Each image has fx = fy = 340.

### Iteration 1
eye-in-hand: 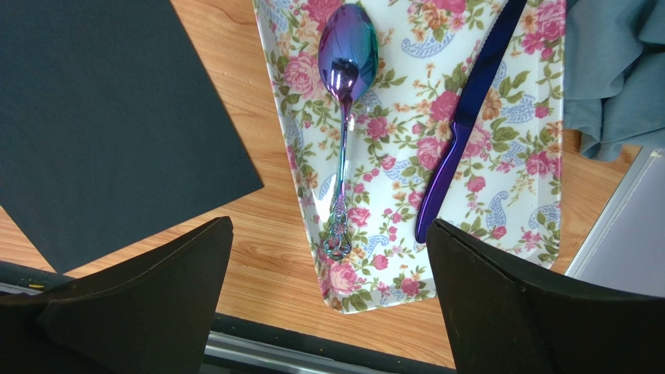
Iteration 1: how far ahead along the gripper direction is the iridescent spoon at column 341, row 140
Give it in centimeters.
~10.7 cm.

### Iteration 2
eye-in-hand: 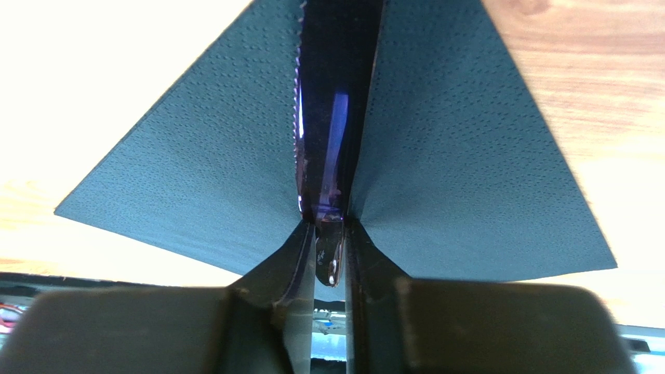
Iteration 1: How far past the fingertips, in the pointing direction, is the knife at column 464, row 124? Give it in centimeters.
~12.3 cm.

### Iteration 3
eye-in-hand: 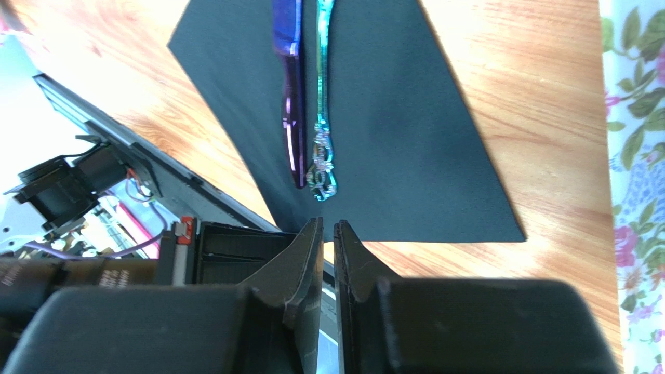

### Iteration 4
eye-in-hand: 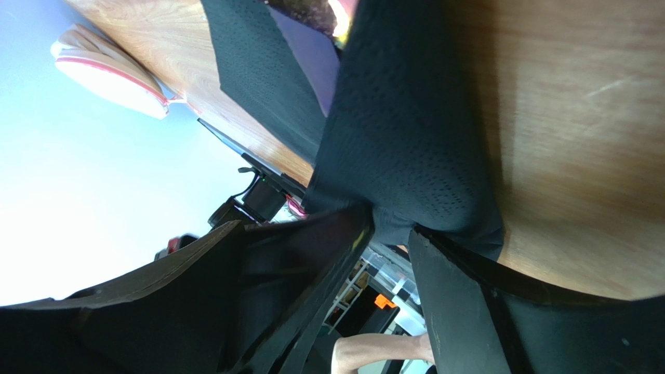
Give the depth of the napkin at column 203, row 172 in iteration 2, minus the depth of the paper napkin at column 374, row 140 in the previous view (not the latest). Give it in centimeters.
-6.3 cm.
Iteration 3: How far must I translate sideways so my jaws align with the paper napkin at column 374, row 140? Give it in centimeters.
Right: 2.6 cm.
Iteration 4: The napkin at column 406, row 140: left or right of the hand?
Right.
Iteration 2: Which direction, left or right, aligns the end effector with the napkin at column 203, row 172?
Left.
